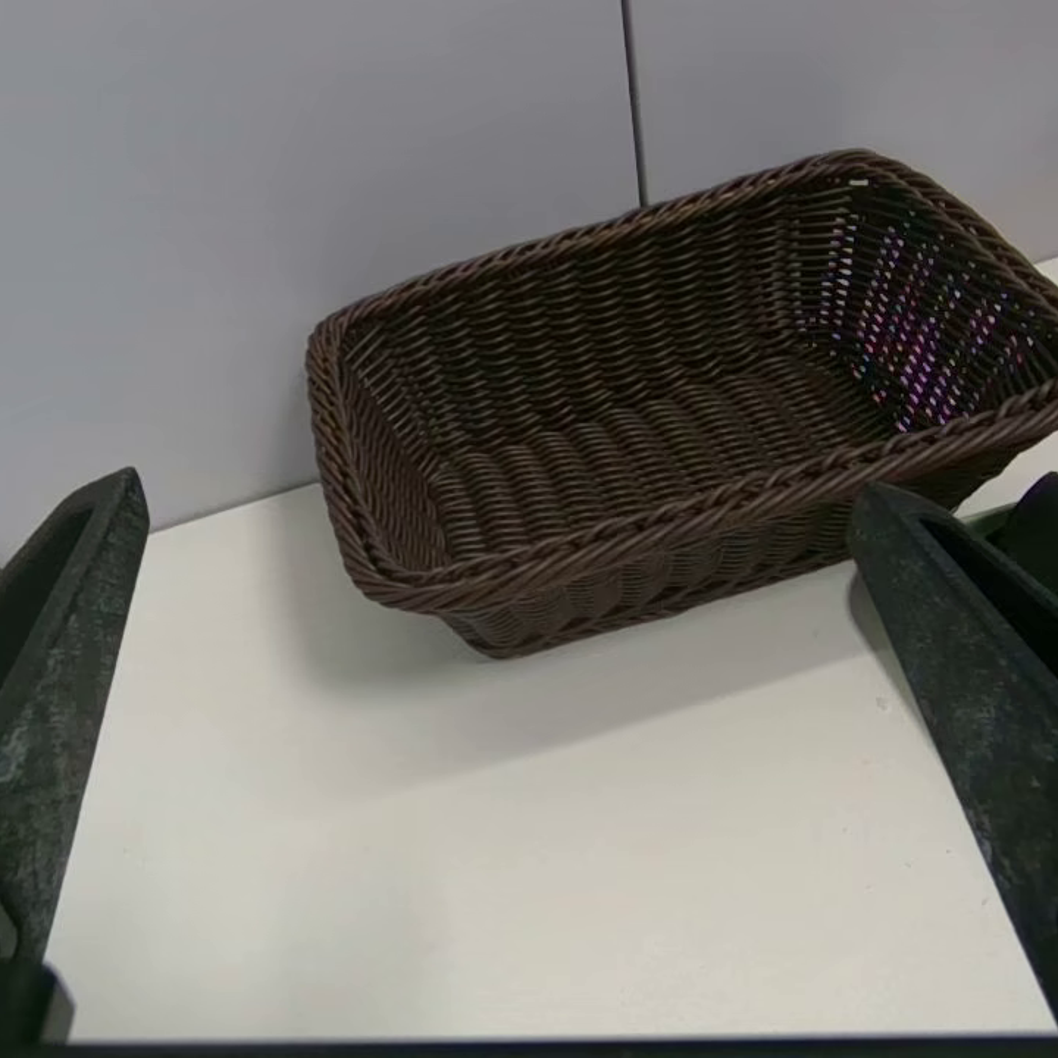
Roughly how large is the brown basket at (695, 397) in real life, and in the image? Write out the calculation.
Real size ≈ 29.8 cm
Edges: (328, 512), (1054, 283)
Size in the image = √((1054 - 328)² + (512 - 283)²) = 761 px
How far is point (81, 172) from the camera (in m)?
0.41
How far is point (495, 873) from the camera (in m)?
0.37
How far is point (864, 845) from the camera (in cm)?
34.3
